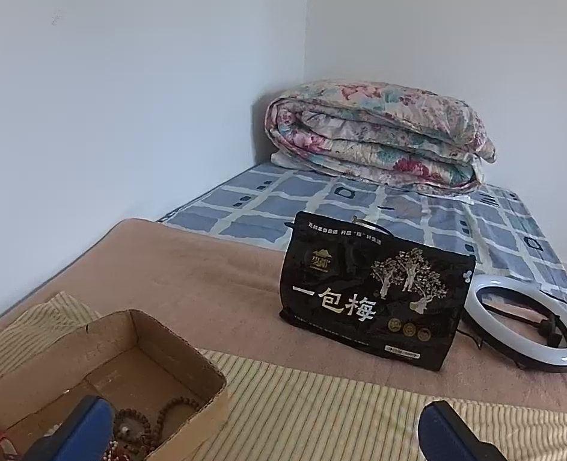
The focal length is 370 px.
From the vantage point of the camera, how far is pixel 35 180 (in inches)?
19.57

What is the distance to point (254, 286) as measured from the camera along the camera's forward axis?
1.875 ft

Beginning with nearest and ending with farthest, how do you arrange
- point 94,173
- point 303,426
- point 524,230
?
1. point 303,426
2. point 94,173
3. point 524,230

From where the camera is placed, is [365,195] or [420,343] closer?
[420,343]

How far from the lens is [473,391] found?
0.39m

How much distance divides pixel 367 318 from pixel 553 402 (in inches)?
11.82

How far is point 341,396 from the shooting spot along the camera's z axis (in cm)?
37.8

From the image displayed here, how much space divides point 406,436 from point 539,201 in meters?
1.53

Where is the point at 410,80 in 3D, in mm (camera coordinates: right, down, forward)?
(542, -656, 1439)

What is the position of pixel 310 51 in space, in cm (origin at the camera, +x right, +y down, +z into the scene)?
(12.9, -81.2, 153.2)

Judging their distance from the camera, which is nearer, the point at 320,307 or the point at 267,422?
the point at 267,422

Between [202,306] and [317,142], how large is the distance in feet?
2.65

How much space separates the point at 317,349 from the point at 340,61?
1407 mm

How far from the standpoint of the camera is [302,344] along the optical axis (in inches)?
18.07

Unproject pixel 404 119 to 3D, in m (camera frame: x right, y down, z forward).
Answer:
(0.364, -0.345, 1.051)

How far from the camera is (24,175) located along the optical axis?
1.551ft

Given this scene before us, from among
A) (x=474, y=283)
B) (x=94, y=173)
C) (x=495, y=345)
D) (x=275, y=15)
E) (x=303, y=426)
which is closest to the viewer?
(x=303, y=426)

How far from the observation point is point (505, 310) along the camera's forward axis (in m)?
0.55

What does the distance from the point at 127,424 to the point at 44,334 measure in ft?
0.69

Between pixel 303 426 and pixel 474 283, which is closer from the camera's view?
pixel 303 426

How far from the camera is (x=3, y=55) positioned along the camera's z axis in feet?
1.24

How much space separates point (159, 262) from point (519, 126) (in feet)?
4.98

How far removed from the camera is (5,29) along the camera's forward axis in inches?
14.34
